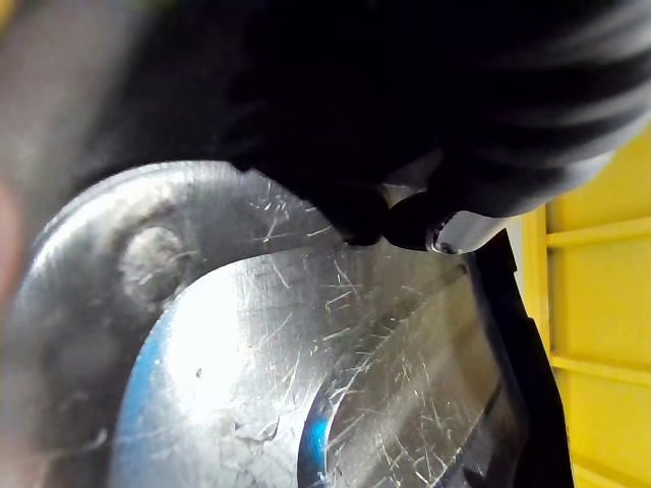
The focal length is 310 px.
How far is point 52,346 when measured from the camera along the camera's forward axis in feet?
0.208

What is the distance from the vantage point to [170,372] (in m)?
0.075

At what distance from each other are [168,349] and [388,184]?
0.279 ft

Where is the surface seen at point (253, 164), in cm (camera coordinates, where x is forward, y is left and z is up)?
(8.8, 2.3, 2.6)

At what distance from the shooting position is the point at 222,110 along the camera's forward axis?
3.00 inches

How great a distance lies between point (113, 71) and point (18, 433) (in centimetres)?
7.0

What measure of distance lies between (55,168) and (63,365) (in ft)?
0.133

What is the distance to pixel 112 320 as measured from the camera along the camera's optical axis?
7.1cm

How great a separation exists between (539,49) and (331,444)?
106 millimetres

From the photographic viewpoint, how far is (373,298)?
0.114m

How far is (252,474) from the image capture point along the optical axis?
0.266 ft

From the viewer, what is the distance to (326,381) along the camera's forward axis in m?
0.099

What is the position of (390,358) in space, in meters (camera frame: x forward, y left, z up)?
(0.116, -0.022, -0.040)

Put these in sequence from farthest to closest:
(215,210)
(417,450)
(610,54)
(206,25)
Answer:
(417,450)
(215,210)
(206,25)
(610,54)

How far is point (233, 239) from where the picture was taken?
87 mm

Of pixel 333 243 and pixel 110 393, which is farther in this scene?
pixel 333 243

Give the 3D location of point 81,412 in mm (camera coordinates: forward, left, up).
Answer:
(65, 53, -34)

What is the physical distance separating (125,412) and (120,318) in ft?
0.069

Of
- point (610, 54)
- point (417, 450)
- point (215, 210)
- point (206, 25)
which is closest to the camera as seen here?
point (610, 54)

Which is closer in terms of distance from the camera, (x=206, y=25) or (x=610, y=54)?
(x=610, y=54)

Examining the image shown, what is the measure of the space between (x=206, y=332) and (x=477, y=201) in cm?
7.5

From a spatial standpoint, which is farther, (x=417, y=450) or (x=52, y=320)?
(x=417, y=450)

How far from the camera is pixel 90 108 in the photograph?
0.061 meters
